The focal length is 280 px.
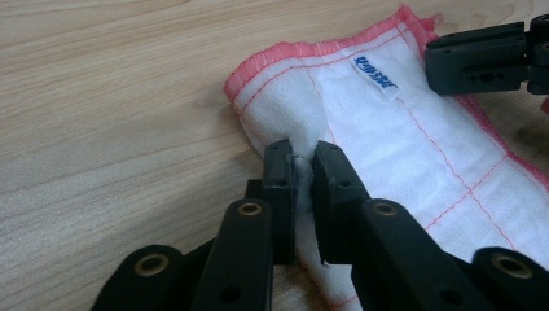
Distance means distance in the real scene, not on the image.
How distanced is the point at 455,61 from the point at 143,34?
149mm

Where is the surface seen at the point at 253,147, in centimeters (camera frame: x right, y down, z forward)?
(-0.9, -0.4, 11.6)

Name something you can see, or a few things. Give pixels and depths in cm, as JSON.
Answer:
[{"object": "cloth", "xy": [389, 143], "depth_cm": 11.7}]

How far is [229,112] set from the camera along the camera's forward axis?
4.73 inches

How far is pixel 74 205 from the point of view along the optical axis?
3.59 inches

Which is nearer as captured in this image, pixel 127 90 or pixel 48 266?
pixel 48 266

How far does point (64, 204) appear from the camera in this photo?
0.09 metres

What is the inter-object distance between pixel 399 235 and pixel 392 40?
12.9 cm

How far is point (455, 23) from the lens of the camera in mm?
195

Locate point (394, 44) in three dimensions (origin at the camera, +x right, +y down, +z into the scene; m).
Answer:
(0.066, -0.061, 0.153)

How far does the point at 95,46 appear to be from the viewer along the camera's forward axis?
0.12 meters

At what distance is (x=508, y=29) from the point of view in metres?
0.13

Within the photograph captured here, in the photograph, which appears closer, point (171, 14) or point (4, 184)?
point (4, 184)

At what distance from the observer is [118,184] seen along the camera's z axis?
0.10m

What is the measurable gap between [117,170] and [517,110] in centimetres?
22.2

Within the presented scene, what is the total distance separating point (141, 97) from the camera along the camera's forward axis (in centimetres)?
11.2

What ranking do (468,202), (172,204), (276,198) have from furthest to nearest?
(468,202) > (172,204) > (276,198)

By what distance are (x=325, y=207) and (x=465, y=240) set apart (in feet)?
0.24
